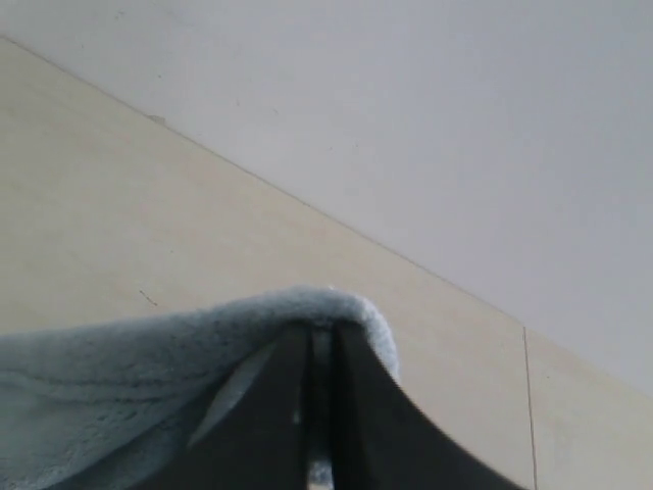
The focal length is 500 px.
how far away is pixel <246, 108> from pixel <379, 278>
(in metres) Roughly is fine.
approx. 0.28 m
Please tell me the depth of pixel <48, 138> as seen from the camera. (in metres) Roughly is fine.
approx. 0.57 m
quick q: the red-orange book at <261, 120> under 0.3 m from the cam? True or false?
not found
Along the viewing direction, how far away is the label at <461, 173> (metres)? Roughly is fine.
not in frame
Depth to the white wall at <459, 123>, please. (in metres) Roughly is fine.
approx. 0.56 m
